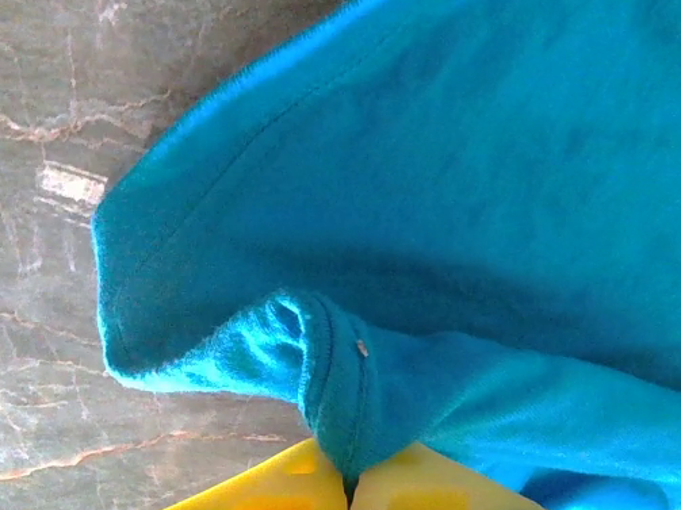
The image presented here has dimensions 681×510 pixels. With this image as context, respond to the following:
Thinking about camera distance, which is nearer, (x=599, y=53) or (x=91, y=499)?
(x=599, y=53)

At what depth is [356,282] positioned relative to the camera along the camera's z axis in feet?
0.488

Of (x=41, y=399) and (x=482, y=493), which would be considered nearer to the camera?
(x=482, y=493)

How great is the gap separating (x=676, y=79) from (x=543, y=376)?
0.087 meters

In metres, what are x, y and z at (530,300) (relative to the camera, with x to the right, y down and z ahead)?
(0.058, 0.014, 0.162)

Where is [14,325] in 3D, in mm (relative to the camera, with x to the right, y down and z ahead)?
(-90, 19, 147)

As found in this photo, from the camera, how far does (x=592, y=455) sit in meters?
0.169

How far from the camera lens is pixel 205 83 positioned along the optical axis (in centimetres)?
11.8

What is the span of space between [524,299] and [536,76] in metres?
0.067

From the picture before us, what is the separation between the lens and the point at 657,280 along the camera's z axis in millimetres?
165

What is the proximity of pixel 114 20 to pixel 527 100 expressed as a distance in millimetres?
94

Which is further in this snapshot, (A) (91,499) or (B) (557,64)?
(A) (91,499)

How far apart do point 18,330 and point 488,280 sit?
0.134 metres

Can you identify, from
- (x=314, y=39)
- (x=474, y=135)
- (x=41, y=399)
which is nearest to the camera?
(x=314, y=39)

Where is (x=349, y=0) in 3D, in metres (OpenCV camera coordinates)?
(0.002, -0.053, 0.111)

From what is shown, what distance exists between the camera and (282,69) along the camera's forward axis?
0.372ft

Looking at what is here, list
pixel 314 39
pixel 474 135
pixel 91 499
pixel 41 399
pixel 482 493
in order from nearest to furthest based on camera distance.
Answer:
1. pixel 482 493
2. pixel 314 39
3. pixel 474 135
4. pixel 41 399
5. pixel 91 499

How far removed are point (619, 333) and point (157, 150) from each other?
15.2 cm

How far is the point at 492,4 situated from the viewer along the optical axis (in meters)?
0.115

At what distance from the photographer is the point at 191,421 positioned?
0.590 ft

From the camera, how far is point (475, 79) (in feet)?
0.406

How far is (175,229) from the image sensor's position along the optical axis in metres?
0.133

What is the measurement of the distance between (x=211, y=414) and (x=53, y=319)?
6.0 cm
